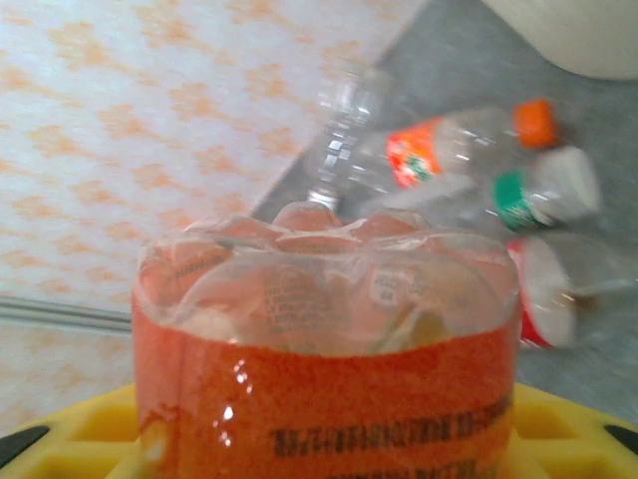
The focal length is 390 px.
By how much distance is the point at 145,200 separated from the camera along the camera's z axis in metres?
0.592

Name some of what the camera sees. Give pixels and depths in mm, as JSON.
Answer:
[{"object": "orange-labelled bottle", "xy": [324, 379], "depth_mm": 51}]

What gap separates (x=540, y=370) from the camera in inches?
9.34

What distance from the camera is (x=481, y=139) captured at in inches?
10.53

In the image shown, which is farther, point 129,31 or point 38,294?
point 38,294

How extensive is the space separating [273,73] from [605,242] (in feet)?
1.255

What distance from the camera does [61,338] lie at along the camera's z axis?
2.515ft

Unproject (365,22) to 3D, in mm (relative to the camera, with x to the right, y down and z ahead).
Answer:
(47, -239, 433)

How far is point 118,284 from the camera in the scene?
756 millimetres

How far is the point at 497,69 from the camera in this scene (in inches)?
12.71

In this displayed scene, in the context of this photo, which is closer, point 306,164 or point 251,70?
point 251,70

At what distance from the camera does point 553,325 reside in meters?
0.200

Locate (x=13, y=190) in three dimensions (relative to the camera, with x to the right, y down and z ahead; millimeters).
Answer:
(-432, -64, 539)

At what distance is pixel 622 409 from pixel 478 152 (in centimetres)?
17.0

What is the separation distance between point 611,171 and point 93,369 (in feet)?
2.907

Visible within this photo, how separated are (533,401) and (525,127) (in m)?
0.230

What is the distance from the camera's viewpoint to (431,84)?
0.382 meters

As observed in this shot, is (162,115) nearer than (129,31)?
No
